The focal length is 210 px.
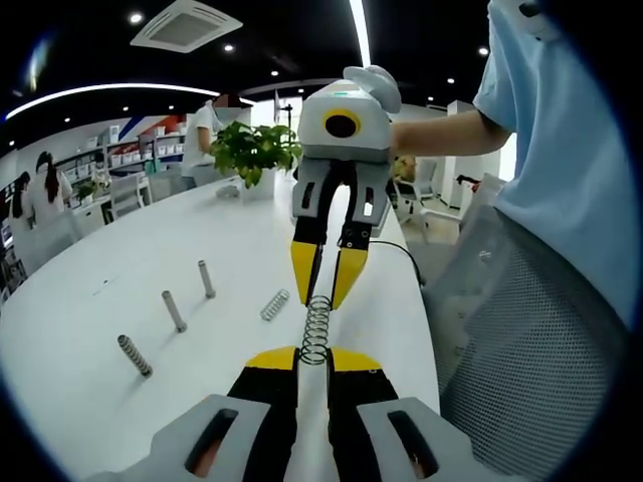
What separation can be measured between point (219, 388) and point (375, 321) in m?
0.20

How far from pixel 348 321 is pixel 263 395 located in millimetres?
206

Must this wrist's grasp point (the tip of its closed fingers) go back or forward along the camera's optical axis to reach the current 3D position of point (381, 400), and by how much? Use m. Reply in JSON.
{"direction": "back", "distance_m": 0.059}

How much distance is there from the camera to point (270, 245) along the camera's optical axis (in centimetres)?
44.7

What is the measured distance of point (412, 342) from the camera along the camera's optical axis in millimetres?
218

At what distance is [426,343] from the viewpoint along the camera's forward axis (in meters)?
0.21

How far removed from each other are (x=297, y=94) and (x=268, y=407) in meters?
6.45

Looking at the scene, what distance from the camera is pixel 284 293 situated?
11.35 inches

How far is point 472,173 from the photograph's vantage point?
10.921ft

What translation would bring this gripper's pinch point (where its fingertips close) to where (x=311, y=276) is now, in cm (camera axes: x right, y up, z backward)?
(-0.8, 3.9, -4.2)

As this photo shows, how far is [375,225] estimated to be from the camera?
160mm

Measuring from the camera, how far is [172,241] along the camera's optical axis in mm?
460

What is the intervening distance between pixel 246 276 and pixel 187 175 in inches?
55.61

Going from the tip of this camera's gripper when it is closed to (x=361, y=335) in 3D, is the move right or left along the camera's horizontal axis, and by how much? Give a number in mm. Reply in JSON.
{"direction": "right", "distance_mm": 48}

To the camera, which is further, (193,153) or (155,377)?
(193,153)

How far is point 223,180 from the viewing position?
1.44 meters

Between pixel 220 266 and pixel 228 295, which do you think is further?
pixel 220 266

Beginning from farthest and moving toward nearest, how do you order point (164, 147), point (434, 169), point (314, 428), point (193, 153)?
point (164, 147)
point (434, 169)
point (193, 153)
point (314, 428)

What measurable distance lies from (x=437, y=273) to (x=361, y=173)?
225 mm

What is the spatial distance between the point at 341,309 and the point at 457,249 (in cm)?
19.4

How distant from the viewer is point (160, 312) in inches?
9.47

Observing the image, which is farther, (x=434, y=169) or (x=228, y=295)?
(x=434, y=169)

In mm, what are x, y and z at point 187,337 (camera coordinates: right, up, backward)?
(-161, -108, -211)

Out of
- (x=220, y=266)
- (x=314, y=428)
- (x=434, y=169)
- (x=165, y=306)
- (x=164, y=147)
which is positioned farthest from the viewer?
(x=164, y=147)

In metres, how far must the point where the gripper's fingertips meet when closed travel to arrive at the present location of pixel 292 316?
0.15

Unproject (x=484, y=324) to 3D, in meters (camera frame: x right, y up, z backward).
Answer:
(0.196, -0.087, -0.180)

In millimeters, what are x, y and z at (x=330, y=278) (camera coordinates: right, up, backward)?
(20, -46, -341)
